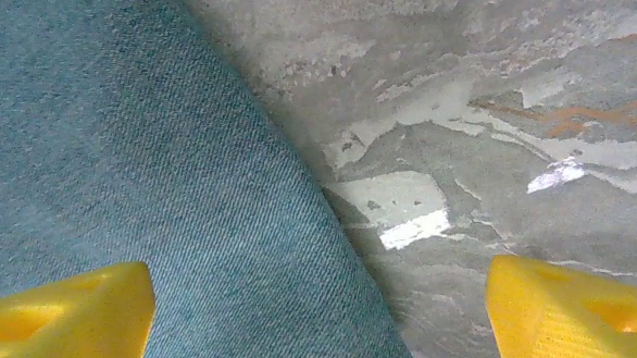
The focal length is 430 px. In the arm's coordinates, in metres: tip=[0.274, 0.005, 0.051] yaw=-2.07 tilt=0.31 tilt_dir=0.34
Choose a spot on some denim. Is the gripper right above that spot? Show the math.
Denim: at (119, 145)
Going straight down, the gripper lands at: (342, 216)
Offset right in the picture ≈ -0.061 m
Offset up in the picture ≈ 0.022 m
Picture right, in the arm's axes = (cos(yaw), sin(yaw)) = (cos(-2.07), sin(-2.07)) = (-0.479, -0.878)
Picture up, in the arm's axes = (-sin(yaw), cos(yaw)) = (0.878, -0.479)
Move = offset right × picture right + offset up × picture up = -0.061 × (-0.479, -0.878) + 0.022 × (0.878, -0.479) = (0.049, 0.043) m
Goal = tip + move = (0.274, 0.005) + (0.049, 0.043) = (0.323, 0.048) m
Distance to move = √(0.049² + 0.043²) = 0.065 m
Lined up (within 0.02 m)? 0.065 ≥ 0.02, so no
